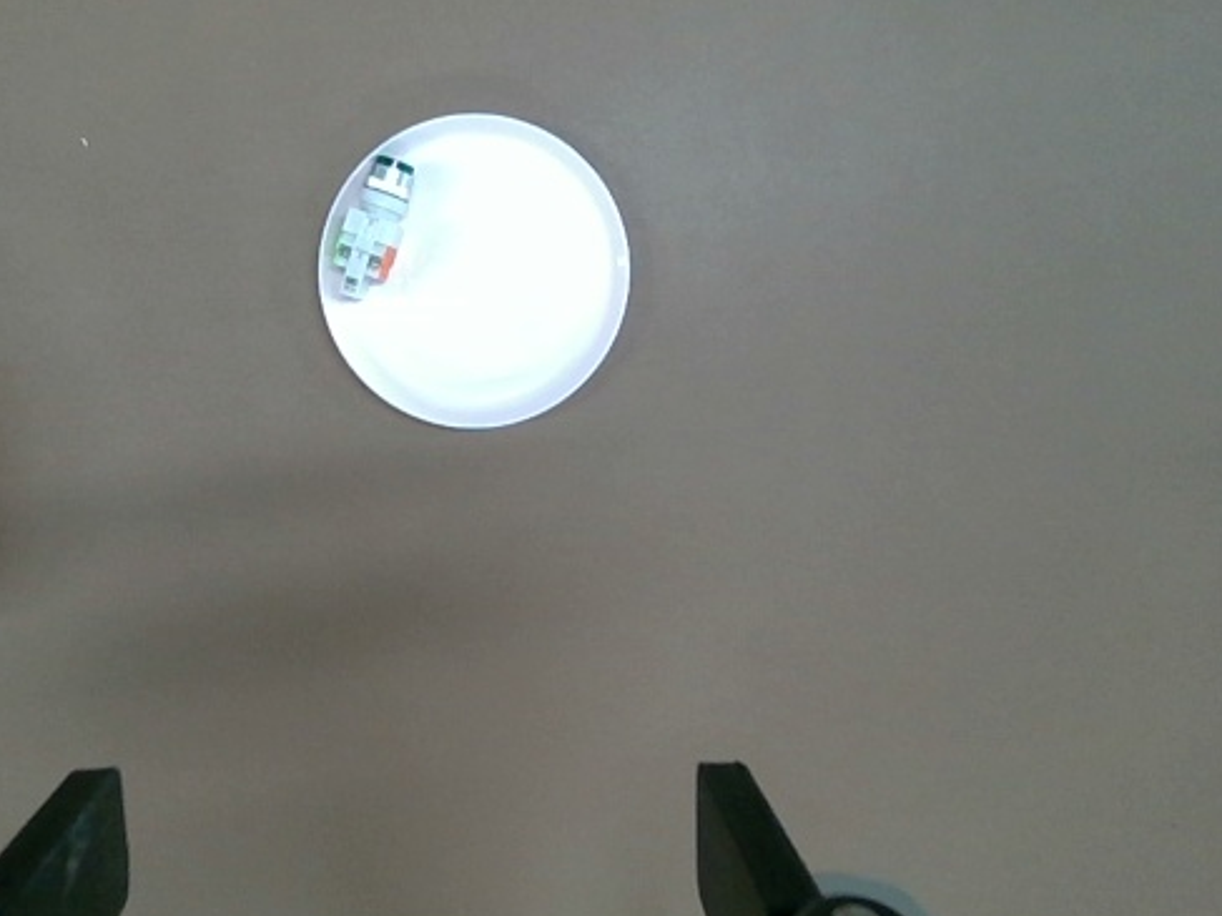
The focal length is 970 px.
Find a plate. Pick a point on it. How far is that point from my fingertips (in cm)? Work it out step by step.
Where the fingertips would meet: pixel (411, 784), depth ≈ 16.4 cm
Plate: pixel (495, 314), depth ≈ 59.4 cm
Ahead = object depth - fingertip depth = 59.4 - 16.4 = 43.0 cm
Right of the fingertips ≈ 2.3 cm
Down from the fingertips ≈ -13.0 cm
Distance = √(ahead² + right² + down²) = √(43.0² + 2.3² + (-13.0)²) = 45.0 cm
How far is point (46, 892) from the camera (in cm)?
12.1
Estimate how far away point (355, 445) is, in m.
0.609
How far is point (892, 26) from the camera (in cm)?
56.6
